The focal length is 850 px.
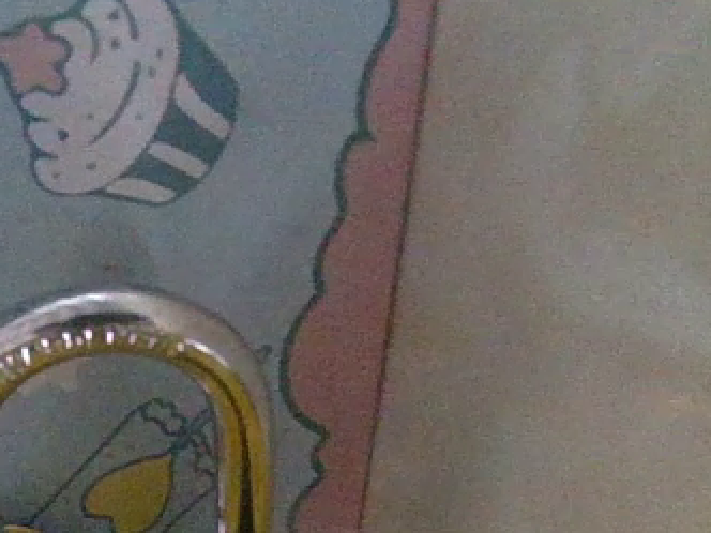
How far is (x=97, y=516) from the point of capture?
0.087 m

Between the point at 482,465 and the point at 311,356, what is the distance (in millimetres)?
22

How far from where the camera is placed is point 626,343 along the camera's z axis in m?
0.065

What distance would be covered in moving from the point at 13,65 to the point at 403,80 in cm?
3.5

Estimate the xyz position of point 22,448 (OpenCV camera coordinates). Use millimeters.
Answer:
(-34, 19, 82)

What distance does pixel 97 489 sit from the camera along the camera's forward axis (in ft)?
0.284

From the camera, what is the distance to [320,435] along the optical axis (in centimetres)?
9.4

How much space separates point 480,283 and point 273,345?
2.4 cm

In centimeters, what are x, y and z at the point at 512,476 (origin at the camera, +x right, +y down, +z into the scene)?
(1.4, 1.9, 7.7)

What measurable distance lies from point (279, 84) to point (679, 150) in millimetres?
35

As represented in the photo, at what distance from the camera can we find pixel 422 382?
0.087 meters

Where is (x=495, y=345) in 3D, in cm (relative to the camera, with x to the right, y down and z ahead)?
(1.2, 0.7, 7.7)

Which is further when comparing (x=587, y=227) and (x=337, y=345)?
(x=337, y=345)

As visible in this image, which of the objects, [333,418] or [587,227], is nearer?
[587,227]

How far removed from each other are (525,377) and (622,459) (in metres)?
0.011

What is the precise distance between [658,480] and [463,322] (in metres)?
0.023

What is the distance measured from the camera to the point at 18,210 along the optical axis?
0.074m

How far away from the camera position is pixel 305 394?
9.2cm

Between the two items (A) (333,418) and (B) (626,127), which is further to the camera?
(A) (333,418)

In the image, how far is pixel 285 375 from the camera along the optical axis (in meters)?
0.091

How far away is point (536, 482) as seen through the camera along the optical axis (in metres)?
0.074
